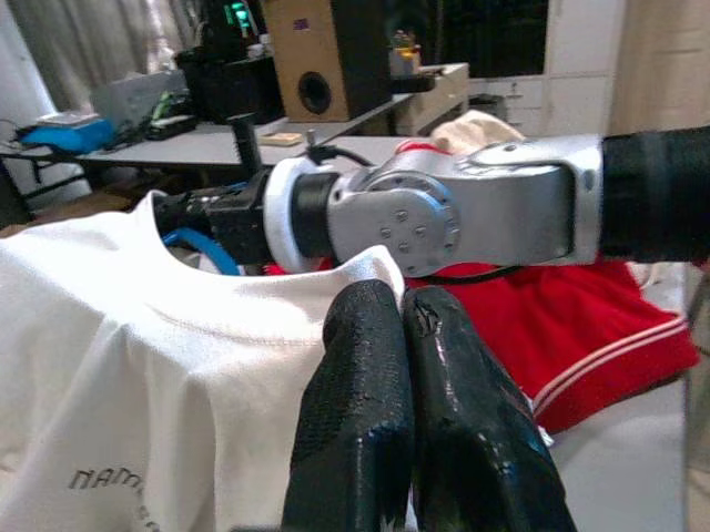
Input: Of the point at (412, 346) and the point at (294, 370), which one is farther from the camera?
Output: The point at (294, 370).
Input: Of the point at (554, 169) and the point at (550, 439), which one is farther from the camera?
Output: The point at (550, 439).
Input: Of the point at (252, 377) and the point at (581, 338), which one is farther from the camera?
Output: The point at (581, 338).
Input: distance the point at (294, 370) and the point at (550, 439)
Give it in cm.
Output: ~25.3 centimetres.
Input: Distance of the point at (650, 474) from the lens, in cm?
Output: ~27.4 centimetres.
